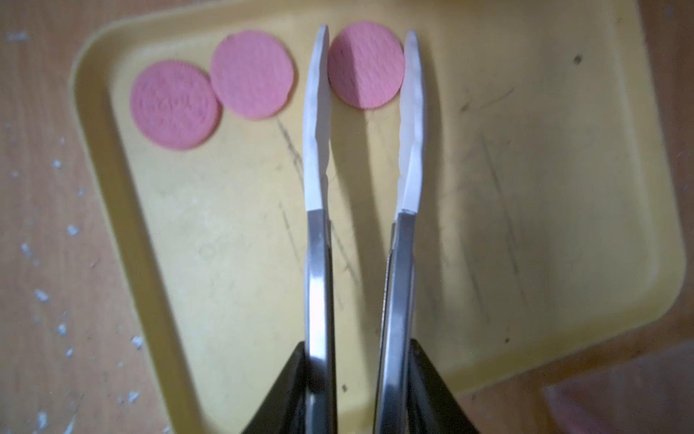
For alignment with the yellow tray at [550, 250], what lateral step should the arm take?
Right by 122 millimeters
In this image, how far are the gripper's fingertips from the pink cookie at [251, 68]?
138 millimeters
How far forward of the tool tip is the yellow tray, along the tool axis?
64 millimeters
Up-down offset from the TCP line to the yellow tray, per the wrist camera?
Up by 2 millimeters
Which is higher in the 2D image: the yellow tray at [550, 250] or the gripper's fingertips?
The yellow tray at [550, 250]
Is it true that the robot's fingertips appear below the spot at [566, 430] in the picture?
No
